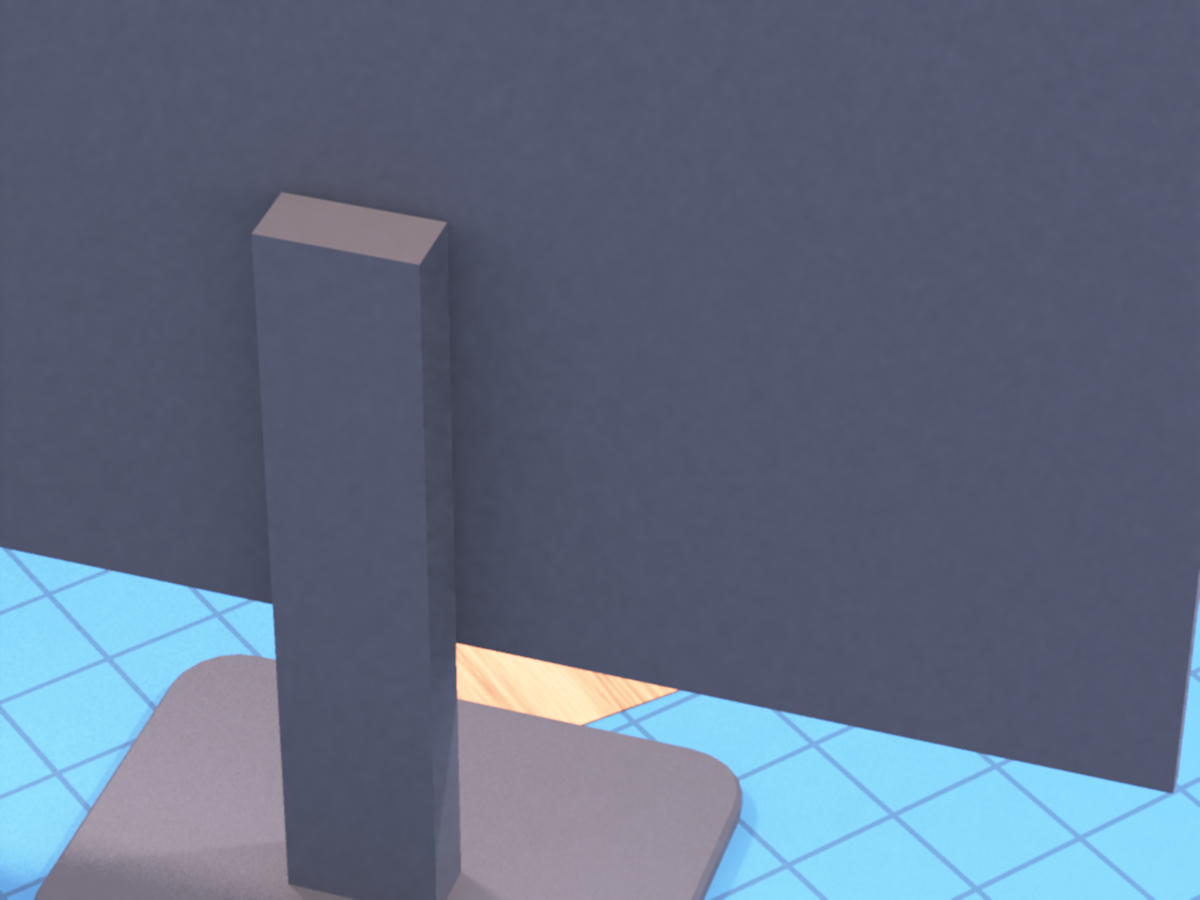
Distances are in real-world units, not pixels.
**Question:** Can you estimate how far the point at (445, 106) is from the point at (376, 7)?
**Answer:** 0.04 m

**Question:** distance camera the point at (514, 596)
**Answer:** 1.31 m

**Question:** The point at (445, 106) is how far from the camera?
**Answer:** 1.21 m

